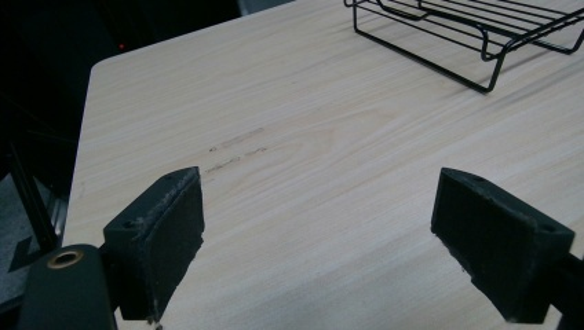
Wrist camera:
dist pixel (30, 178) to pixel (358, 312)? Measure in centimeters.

It's about 131.7 cm.

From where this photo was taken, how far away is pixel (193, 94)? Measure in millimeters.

Pixel (193, 94) sits about 340 mm away.

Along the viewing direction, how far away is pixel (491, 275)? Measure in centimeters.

About 7.7 cm from the camera.

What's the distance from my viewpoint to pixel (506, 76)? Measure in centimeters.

Approximately 27.2 cm.

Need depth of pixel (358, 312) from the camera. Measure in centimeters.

15.3 cm.

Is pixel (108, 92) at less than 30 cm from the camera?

No.

